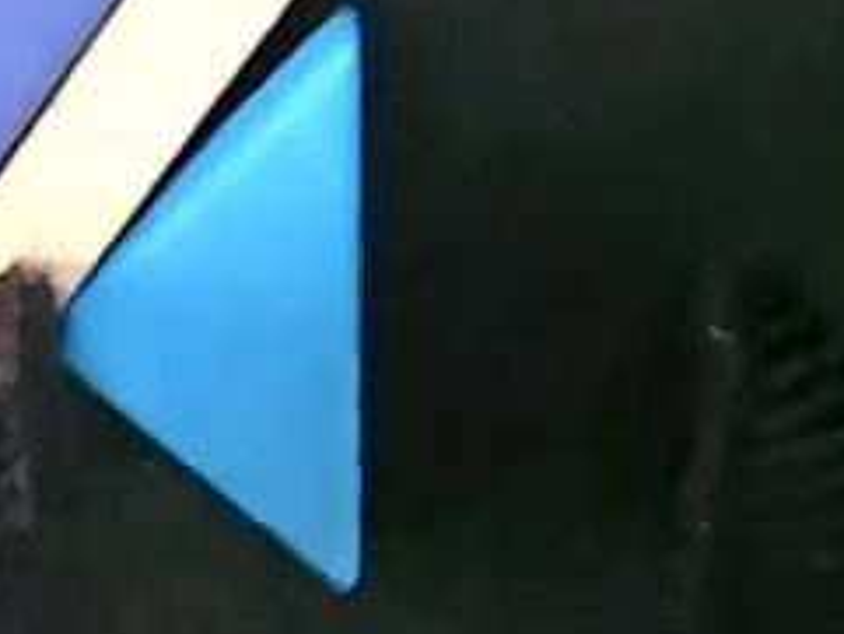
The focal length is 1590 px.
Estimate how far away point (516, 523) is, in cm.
13.5
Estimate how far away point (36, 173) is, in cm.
11.9
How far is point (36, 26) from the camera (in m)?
0.114
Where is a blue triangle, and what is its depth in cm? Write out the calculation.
Location: (215, 324)
Edge pixels: (75, 299), (358, 299)
Span in pixels = 358 − 75 = 283 px
Physical span ≈ 2.1 cm
Distance = focal length × physical span ÷ span in pixels = 1590 × 2.1 ÷ 283 = 11.8 cm
